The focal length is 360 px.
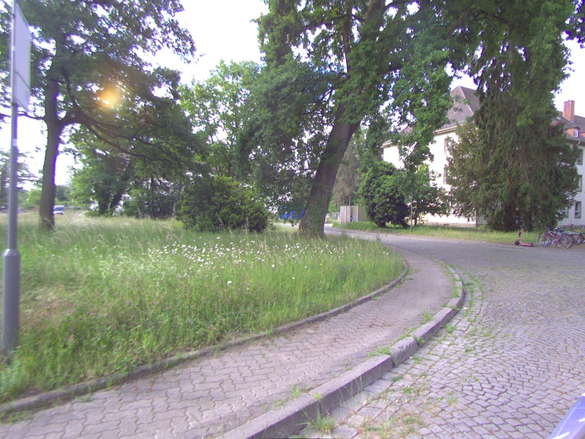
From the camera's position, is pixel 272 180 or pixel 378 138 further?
pixel 272 180

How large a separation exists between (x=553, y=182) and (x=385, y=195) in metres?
13.0

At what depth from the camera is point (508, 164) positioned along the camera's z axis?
30.2 m

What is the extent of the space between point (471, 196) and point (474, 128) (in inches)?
245

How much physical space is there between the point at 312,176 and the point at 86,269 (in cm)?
1247

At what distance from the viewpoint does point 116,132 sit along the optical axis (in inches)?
842

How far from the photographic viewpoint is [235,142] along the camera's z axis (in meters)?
14.6

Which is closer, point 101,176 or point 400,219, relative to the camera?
point 400,219

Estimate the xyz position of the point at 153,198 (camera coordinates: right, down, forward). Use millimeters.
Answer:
(-16117, -2368, 42487)

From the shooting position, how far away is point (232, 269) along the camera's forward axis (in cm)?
586

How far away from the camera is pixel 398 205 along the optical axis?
1353 inches

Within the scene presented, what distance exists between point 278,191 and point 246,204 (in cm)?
509

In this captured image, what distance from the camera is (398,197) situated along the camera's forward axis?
33615mm

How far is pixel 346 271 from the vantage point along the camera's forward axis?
710 cm

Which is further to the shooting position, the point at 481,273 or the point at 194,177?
the point at 194,177

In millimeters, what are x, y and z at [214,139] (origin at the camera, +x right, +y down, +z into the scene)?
(-7721, -7680, 36274)

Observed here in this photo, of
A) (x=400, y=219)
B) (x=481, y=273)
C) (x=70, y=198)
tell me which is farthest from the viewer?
(x=70, y=198)

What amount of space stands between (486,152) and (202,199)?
21.9 metres

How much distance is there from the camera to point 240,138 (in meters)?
14.2

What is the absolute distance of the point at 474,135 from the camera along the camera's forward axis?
30598mm

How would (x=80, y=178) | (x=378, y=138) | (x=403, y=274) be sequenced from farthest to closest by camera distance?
1. (x=80, y=178)
2. (x=378, y=138)
3. (x=403, y=274)

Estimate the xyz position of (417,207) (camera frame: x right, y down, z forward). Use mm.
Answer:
(11899, -1056, 34155)

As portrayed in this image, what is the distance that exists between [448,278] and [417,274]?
29.4 inches
